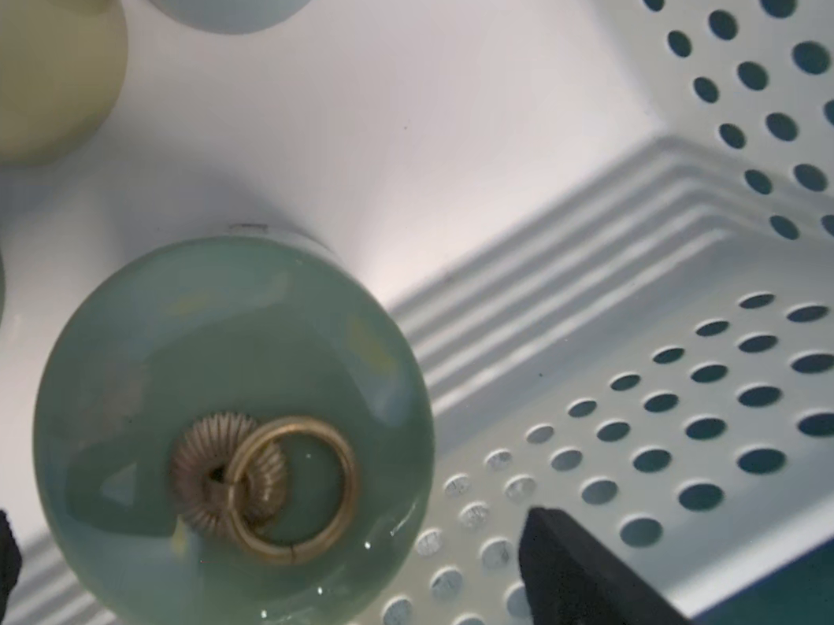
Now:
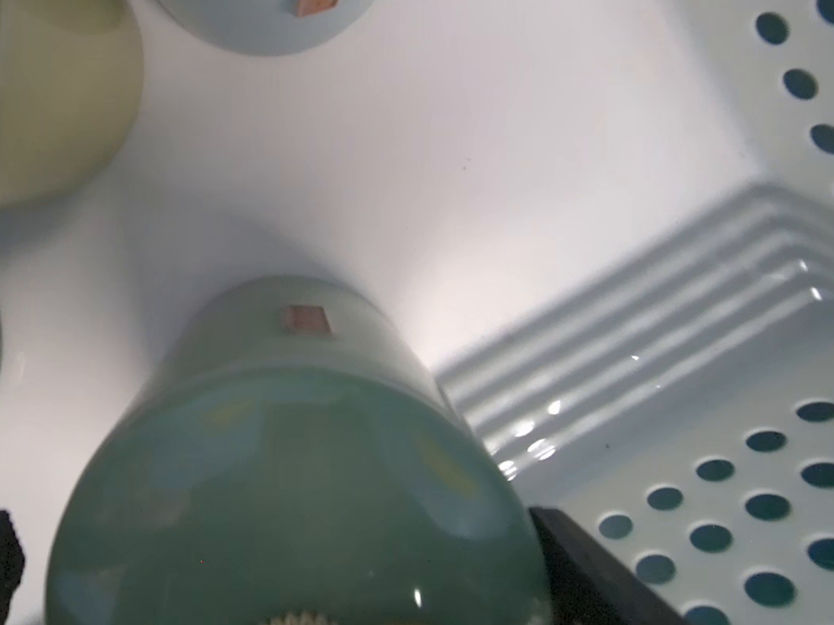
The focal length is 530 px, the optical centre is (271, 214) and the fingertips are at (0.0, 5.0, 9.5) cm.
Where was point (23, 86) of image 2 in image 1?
[22, 49]
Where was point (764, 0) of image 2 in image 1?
out of view
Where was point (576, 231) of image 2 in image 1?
[505, 181]
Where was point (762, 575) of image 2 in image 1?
[648, 452]
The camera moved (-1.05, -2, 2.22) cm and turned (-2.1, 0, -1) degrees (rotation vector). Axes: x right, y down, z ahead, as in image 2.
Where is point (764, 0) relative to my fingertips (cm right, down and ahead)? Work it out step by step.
Match in image 1: out of view, so can't triangulate
Estimated depth ≈ 12.9 cm
Right of the camera ≈ 12.0 cm
Down from the camera ≈ -4.9 cm
Offset = (right, down, depth) − fingertips = (12.0, -4.9, 12.9) − (0.0, 5.0, 9.5) = (12.0, -9.9, 3.4) cm
Between the fingers? no
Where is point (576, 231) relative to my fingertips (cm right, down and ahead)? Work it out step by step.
Match in image 1: (505, 181)
Lens distortion: small
Corrected for the turn = (505, 181) rotated by (2.1, 0, 1) degrees = (506, 166)
Parallax in x = 506 − 576 = -70 px
Pixels from centre = 506 − 271 = 235 px
Depth = (focal length × move right − pixels from centre × move ahead) ÷ parallax = (530 × (-1.05) − 235 × 2.22) ÷ (-70) = (-556.5 − 521.7) ÷ (-70) = -1078.2 ÷ (-70) = 15.4 cm
Right of the camera = (x − centre x) × depth ÷ focal length = (576 − 271) × 15.4 ÷ 530 = 8.9 cm
Down from the camera = (y − centre y) × depth ÷ focal length = (231 − 214) × 15.4 ÷ 530 = 0.5 cm
Offset = (right, down, depth) − fingertips = (8.9, 0.5, 15.4) − (0.0, 5.0, 9.5) = (8.9, -4.5, 5.9) cm
Between the fingers? no
